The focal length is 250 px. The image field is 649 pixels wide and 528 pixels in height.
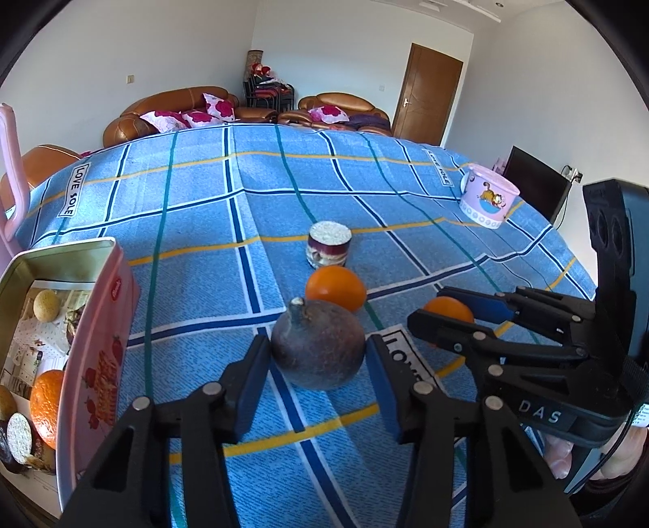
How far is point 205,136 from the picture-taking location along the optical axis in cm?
28.7

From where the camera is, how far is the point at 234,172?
0.273 meters

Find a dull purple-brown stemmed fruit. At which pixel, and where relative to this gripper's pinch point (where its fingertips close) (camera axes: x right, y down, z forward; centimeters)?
[319,349], offset (0.1, -0.4, -2.6)

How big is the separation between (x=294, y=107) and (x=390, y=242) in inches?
162.06

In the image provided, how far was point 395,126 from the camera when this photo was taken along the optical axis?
3.426 m

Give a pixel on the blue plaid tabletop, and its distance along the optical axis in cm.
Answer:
[195, 227], 21.6 cm

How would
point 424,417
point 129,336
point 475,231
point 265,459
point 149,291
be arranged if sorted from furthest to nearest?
point 475,231 → point 149,291 → point 129,336 → point 265,459 → point 424,417

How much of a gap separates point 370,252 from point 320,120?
3.242 m

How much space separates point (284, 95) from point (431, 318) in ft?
13.400

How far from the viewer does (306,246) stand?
0.217 m

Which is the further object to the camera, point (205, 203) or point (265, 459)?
point (205, 203)

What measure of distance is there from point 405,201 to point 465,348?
0.875 ft

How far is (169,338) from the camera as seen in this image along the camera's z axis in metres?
0.133

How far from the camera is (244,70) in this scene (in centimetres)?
283.8

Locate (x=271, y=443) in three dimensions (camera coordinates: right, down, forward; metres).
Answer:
(-0.023, 0.083, 0.103)

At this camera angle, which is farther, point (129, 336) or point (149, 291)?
point (149, 291)

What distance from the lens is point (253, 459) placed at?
9.5 centimetres

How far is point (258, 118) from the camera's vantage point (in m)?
2.604

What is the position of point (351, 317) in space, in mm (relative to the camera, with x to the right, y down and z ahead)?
(17, 19, 121)
